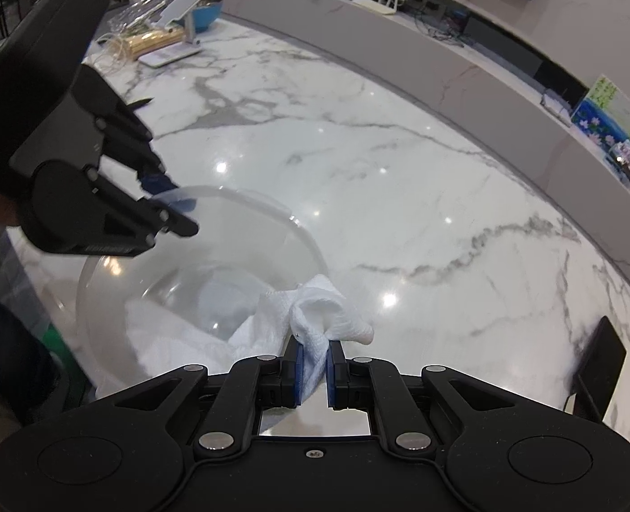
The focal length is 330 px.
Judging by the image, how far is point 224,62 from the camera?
0.472 meters

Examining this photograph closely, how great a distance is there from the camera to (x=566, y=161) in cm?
101.7

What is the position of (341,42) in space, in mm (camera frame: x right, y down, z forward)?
(125, -1004, 1346)

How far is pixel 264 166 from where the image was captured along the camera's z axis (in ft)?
1.142

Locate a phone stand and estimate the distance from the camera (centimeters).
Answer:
(181, 8), 40.1 centimeters

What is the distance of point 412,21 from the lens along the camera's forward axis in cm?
118.3

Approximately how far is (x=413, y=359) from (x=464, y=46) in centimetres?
147.7

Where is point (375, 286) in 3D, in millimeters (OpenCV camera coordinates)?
(54, 27, 293)

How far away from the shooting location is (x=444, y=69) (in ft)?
3.769

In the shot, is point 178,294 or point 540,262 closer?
point 178,294

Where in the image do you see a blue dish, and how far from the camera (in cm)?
(208, 14), 50.4 cm

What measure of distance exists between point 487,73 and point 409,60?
346mm

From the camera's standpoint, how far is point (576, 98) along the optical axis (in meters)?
1.039

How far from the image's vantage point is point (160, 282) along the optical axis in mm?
250

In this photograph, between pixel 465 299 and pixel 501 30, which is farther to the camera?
pixel 501 30

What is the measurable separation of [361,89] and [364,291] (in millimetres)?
362

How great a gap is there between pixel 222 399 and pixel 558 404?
353mm

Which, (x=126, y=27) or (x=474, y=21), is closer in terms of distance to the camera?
(x=126, y=27)

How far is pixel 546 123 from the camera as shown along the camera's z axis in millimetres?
993
